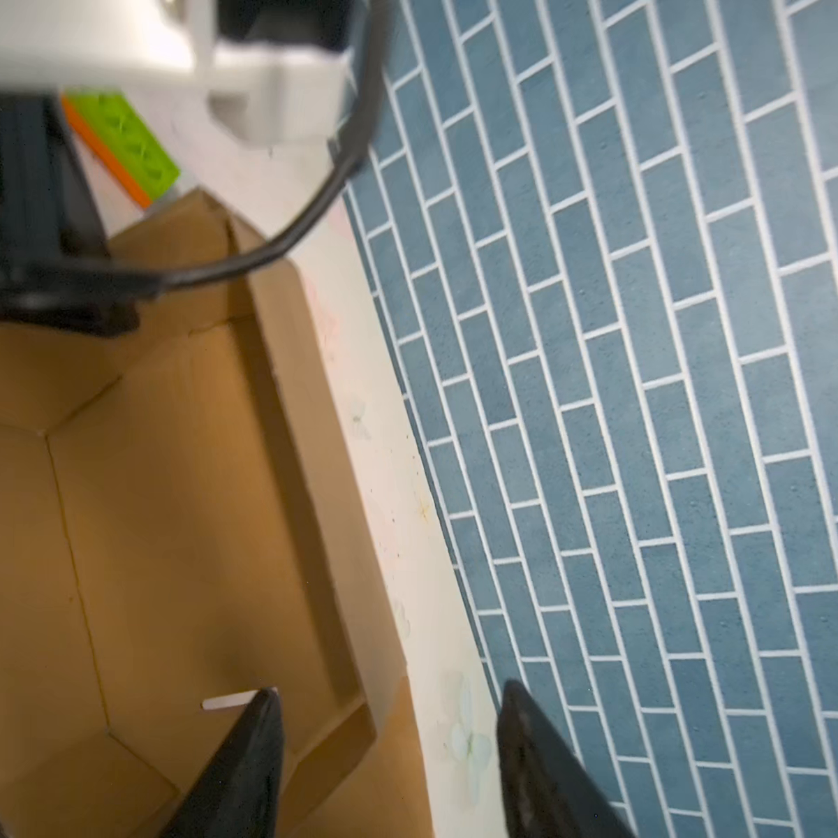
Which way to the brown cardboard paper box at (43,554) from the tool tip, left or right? Left.
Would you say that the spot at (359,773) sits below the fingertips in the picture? Yes.
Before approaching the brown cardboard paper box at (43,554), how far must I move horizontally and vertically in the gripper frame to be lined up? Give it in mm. 153 millimeters to the left, then 54 millimeters down.
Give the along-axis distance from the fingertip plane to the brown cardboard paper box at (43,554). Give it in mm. 111 millimeters.
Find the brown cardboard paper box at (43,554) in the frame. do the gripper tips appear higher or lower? Lower.
